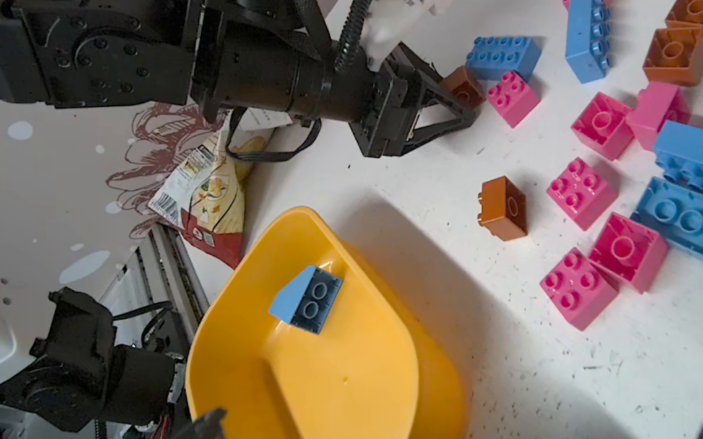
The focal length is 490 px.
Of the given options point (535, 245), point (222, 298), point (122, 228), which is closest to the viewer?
point (535, 245)

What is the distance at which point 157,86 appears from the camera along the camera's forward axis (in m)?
0.320

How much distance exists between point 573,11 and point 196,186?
18.31 inches

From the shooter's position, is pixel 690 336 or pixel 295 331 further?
pixel 295 331

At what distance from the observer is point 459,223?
0.383 m

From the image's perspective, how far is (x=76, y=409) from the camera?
500 mm

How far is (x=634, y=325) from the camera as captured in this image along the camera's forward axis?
10.06 inches

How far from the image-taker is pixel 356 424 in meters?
0.381

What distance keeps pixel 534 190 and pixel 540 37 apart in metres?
0.147

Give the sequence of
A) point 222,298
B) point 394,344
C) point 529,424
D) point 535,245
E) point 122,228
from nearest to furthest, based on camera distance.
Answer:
point 529,424
point 535,245
point 394,344
point 222,298
point 122,228

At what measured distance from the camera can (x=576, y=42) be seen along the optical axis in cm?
32.2

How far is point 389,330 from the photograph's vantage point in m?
0.391

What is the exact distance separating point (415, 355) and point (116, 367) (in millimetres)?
357

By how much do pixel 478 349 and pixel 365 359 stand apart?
102mm

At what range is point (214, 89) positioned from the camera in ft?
1.101

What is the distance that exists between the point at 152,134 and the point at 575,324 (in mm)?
682

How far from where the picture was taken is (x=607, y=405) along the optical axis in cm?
25.4

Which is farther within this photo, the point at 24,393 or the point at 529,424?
the point at 24,393

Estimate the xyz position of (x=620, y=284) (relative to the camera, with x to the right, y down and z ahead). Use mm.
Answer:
(161, 37, 269)

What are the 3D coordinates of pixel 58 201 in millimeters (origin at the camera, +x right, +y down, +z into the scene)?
(-382, -31, 782)

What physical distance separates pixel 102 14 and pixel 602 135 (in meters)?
0.305

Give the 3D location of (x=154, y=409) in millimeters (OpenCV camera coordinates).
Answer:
(-176, 165, 550)

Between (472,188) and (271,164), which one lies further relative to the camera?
(271,164)
